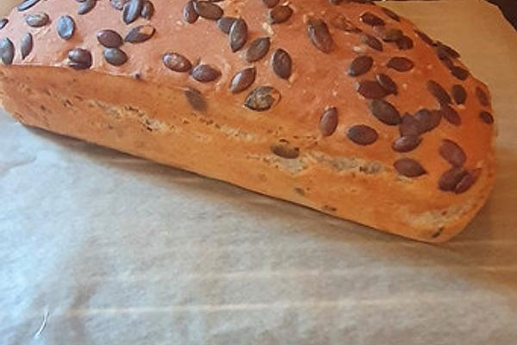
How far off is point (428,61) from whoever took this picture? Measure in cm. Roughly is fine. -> 44
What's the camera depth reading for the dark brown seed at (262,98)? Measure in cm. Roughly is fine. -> 43
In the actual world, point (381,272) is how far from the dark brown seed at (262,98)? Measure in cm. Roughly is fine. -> 7
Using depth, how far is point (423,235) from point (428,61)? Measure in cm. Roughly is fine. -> 6
